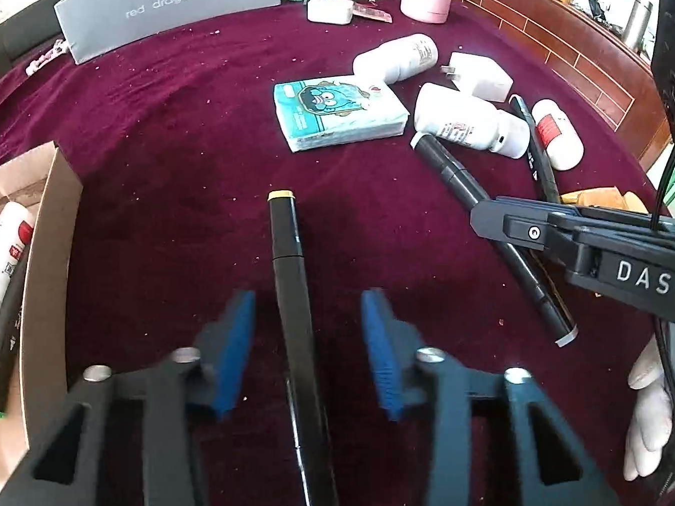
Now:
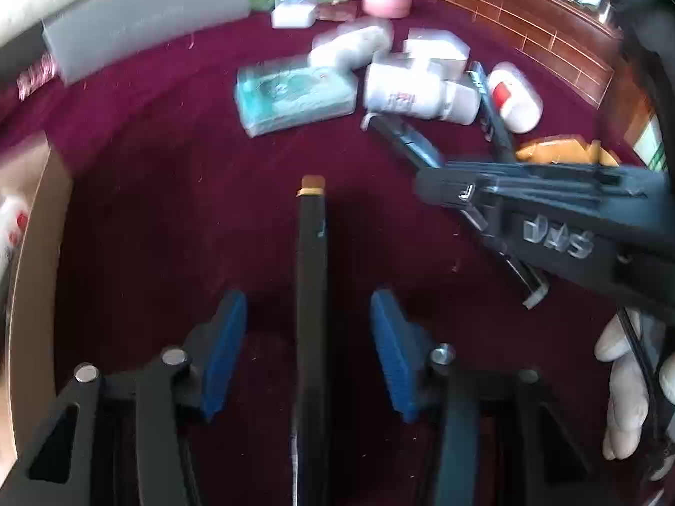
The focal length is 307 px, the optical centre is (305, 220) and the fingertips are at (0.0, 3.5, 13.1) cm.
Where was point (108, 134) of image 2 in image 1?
[123, 128]
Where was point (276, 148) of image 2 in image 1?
[319, 166]
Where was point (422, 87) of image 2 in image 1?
[479, 119]
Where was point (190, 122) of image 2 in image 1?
[218, 125]
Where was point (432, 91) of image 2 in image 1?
[489, 123]
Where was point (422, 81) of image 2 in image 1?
[479, 111]
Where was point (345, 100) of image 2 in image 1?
[398, 120]
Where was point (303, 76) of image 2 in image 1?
[350, 86]
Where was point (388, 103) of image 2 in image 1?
[444, 131]
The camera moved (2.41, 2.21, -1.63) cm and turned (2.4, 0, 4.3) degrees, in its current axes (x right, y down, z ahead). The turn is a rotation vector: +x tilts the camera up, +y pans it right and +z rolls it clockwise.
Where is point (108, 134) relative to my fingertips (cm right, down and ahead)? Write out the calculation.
Same point in image 1: (123, 128)
Lens distortion: too large to triangulate
Estimated depth ≈ 20.6 cm
Right of the camera ≈ -16.1 cm
Down from the camera ≈ -7.0 cm
From the fingertips = (right, down, depth) - fingertips = (-16.1, -7.0, 20.6) - (0.0, 3.5, 13.1) = (-16.1, -10.5, 7.5) cm
Would closing now pinch that exact spot? no
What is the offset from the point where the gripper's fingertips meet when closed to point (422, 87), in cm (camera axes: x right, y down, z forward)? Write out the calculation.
Same point in image 1: (479, 119)
Lens distortion: too large to triangulate
Estimated depth ≈ 17.2 cm
Right of the camera ≈ 7.4 cm
Down from the camera ≈ -8.5 cm
From the fingertips = (right, down, depth) - fingertips = (7.4, -8.5, 17.2) - (0.0, 3.5, 13.1) = (7.4, -12.0, 4.1) cm
Would closing now pinch that exact spot? no
